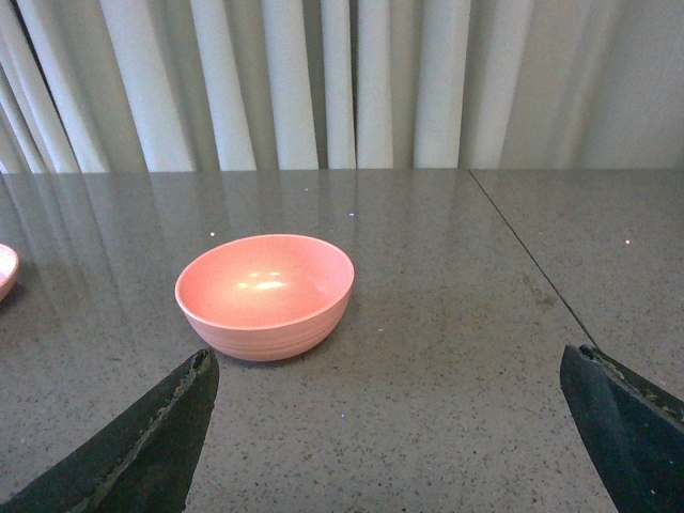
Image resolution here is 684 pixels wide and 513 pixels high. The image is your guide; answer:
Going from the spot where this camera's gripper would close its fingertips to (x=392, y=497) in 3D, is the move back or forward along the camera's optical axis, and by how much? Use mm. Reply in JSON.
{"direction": "forward", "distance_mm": 134}

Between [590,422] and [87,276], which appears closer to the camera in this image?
[590,422]

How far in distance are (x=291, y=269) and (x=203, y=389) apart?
31.4cm

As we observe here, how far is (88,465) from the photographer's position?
0.063m

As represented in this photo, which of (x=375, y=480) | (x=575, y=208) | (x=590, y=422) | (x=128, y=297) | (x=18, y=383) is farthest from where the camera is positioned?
(x=575, y=208)

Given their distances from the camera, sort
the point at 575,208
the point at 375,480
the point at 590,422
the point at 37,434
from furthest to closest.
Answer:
1. the point at 575,208
2. the point at 37,434
3. the point at 375,480
4. the point at 590,422

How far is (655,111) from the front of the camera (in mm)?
684

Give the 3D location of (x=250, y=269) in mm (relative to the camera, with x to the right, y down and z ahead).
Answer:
(-86, 8, 400)

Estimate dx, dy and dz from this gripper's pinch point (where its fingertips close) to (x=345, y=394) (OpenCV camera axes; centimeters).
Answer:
(-0.6, 7.1, 19.8)

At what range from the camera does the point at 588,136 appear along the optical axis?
2.370 feet

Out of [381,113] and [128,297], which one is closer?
[128,297]

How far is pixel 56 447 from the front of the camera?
0.264 m

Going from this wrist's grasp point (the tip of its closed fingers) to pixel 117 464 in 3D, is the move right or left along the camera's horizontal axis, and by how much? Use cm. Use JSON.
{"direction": "left", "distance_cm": 4.2}

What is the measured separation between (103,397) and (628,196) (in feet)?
2.243

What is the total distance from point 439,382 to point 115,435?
10.55 inches

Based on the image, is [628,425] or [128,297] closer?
[628,425]

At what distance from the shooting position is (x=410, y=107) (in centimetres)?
70.2

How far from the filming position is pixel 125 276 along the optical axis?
0.439 metres

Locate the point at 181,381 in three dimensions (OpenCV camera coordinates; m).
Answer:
(-0.032, 0.024, 0.084)

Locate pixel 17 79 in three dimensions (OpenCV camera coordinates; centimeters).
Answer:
(-49.3, -27.6, 64.0)

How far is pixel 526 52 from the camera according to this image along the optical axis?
64.7cm

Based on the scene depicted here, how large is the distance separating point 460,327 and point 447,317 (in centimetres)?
1.6

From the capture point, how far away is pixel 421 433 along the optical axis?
270 millimetres

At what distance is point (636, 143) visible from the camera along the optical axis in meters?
0.713

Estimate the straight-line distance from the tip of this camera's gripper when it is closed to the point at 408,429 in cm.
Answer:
19.6

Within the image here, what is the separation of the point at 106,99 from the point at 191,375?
750 millimetres

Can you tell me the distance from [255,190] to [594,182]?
1.705 feet
